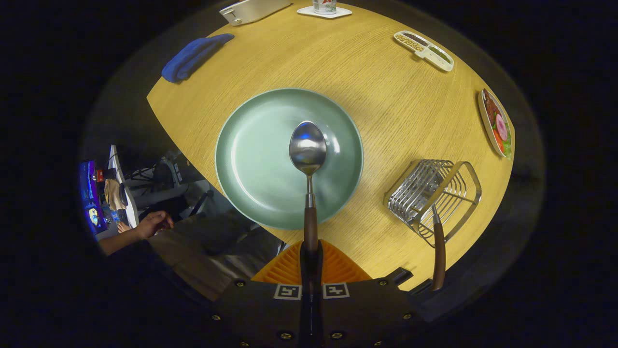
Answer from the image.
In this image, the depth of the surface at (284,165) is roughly 221 mm.
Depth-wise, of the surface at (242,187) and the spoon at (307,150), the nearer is the spoon at (307,150).
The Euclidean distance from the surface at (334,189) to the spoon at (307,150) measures 72 mm.
